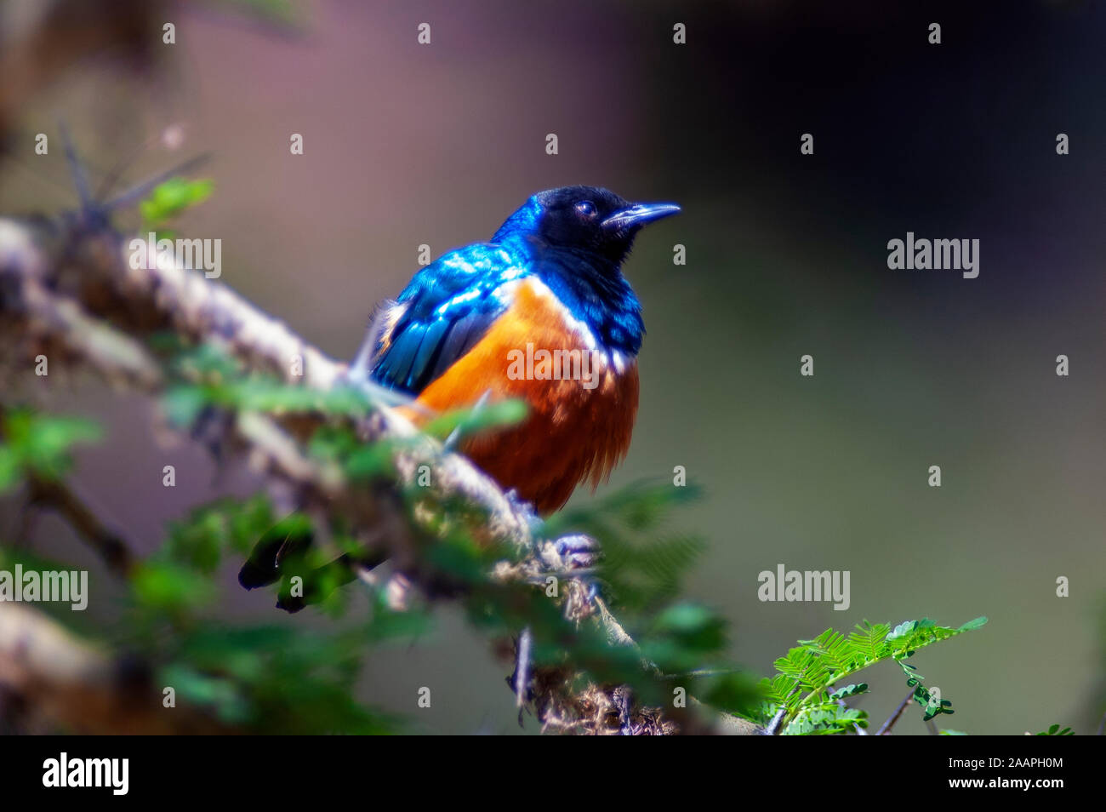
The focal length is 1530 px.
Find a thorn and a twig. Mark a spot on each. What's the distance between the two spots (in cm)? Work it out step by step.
Thorn: pixel (151, 183), depth ≈ 50.6 cm
Twig: pixel (82, 523), depth ≈ 49.7 cm
Gap across the image ≈ 11.3 cm
Depth gap = 50.6 - 49.7 = 0.9 cm
Straight-line distance = sqrt(gap across the image^2 + depth gap^2) = sqrt(11.3^2 + 0.9^2) = 11.3 cm
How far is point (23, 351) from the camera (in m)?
0.498
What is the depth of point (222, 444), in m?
0.496
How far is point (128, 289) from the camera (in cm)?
50.0
